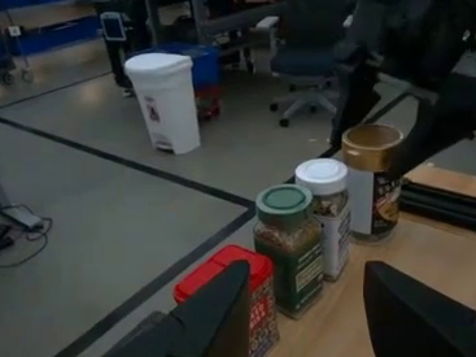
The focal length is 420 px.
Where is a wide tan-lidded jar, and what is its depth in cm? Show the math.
Position in the image: (371, 140)
Edges: (372, 125), (372, 240)
Size in pixels = 240 - 125 = 115 px
True size ~ 11.6 cm
Depth = focal length * true size / size in pixels = 420 * 11.6 / 115 = 42.4 cm
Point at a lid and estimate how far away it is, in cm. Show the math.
Position in the image: (319, 173)
Edges: (296, 177), (345, 177)
Size in pixels = 345 - 296 = 49 px
True size ~ 4.0 cm
Depth = focal length * true size / size in pixels = 420 * 4.0 / 49 = 34.3 cm
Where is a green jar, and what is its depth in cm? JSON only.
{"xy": [288, 227], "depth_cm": 31.2}
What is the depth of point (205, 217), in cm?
224.0
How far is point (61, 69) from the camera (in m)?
5.414
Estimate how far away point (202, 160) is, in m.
2.843
